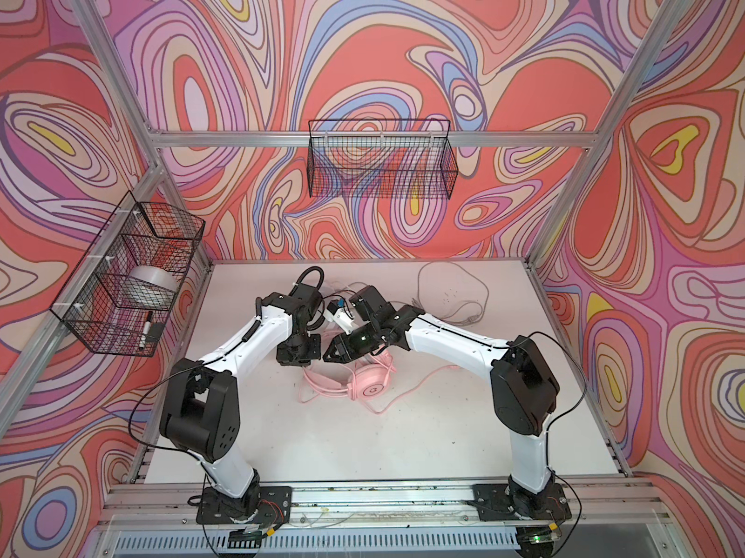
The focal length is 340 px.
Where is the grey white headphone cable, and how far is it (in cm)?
(487, 297), 114.1 cm
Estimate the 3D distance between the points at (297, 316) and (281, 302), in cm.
4.0
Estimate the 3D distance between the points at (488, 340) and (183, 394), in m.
0.46
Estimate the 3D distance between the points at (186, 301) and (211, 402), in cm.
78.9
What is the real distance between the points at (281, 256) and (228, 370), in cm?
82.6
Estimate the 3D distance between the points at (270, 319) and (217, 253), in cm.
76.6
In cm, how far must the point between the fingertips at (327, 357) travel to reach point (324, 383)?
6.7
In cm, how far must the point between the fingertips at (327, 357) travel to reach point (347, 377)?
7.3
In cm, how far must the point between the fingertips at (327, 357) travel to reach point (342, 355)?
8.3
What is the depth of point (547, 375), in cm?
53.1
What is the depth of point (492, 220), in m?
1.18
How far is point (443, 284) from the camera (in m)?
1.18
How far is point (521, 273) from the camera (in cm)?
122.7
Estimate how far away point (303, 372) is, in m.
0.82
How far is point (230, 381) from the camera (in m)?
0.46
